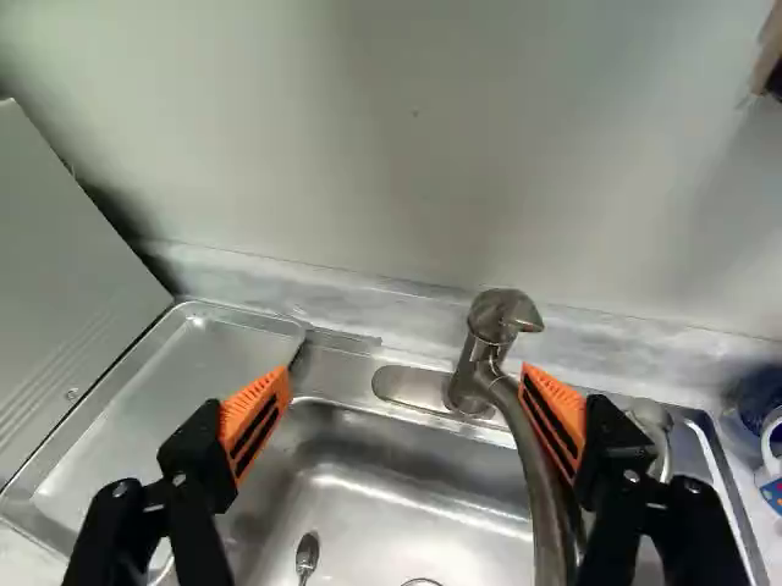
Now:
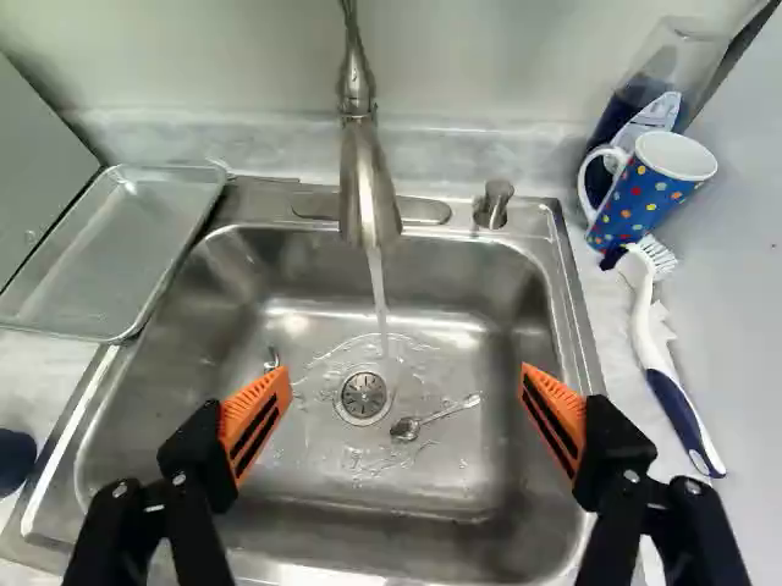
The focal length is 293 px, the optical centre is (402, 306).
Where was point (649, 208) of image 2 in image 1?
out of view
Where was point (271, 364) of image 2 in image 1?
[308, 558]
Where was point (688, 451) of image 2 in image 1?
out of view
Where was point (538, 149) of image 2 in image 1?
[690, 360]
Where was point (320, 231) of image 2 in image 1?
[404, 422]
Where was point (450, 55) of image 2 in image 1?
[601, 260]
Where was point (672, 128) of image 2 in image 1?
out of view
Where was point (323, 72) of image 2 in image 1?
[439, 254]
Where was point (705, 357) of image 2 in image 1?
out of view
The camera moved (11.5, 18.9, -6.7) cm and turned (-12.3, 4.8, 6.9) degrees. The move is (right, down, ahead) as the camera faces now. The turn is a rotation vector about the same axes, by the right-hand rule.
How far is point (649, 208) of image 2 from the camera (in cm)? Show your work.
Same point in image 1: out of view, so can't triangulate
Estimated depth: about 34.6 cm
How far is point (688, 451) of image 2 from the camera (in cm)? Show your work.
Same point in image 1: out of view, so can't triangulate
Estimated depth: about 30.1 cm
